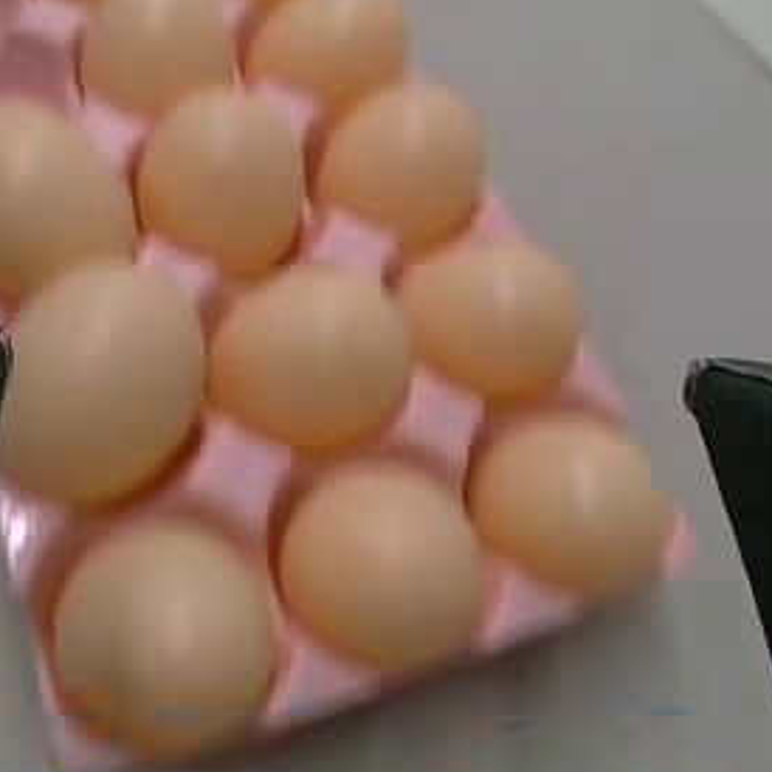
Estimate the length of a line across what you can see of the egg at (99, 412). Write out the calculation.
Real span ~ 4.6 cm
Edge pixels: (87, 502), (120, 265)
Span in pixels = sqrt((120 - 87)**2 + (502 - 265)**2) = 239 px
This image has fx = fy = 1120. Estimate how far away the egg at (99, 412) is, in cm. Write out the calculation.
Depth = focal length * real span / span in pixels = 1120 * 4.6 / 239 = 21.6 cm
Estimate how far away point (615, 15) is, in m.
0.396
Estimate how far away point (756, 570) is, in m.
0.093
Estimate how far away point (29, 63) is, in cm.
28.7
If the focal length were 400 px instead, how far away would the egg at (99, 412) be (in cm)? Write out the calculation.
Depth = focal length * real span / span in pixels = 400 * 4.6 / 239 = 7.7 cm
